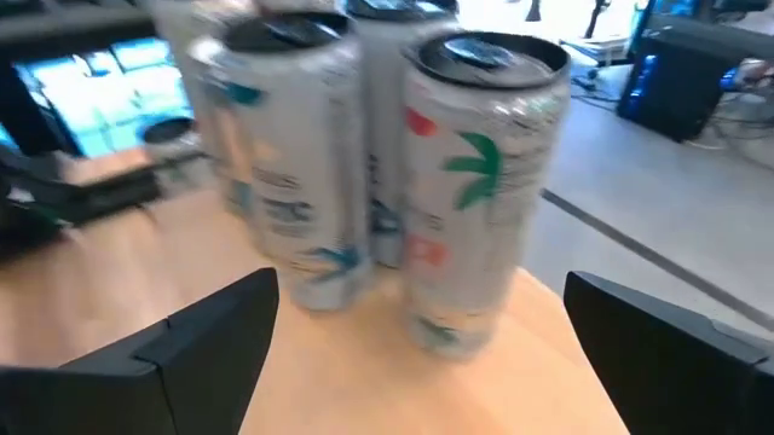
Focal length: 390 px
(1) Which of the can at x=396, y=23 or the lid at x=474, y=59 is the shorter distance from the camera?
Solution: lid
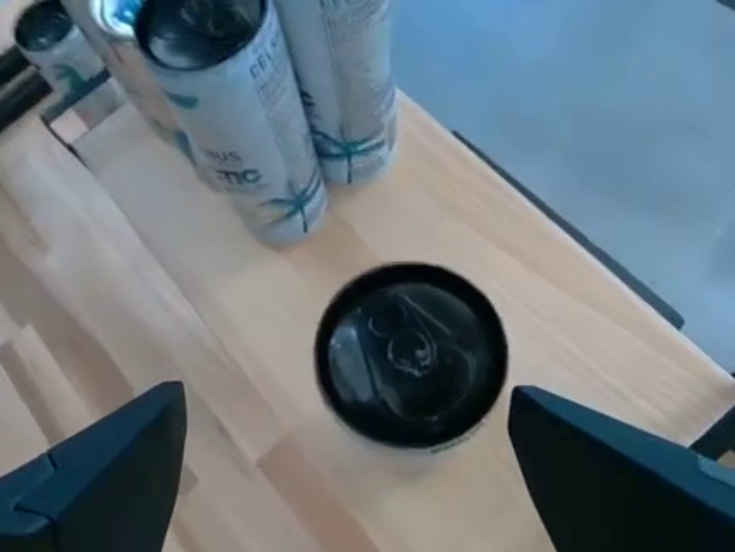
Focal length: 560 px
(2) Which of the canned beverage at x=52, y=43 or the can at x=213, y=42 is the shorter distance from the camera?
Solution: can
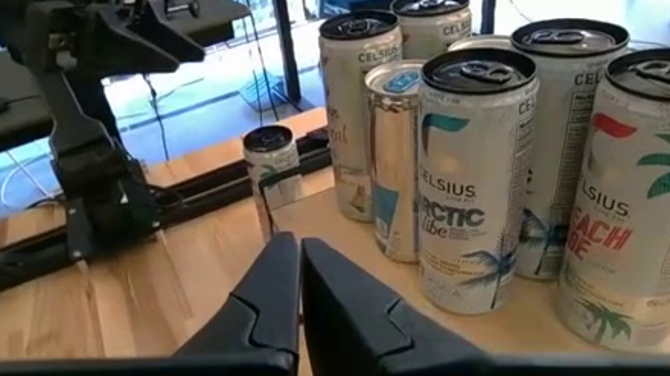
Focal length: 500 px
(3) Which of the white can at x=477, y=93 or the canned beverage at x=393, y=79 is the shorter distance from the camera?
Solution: white can
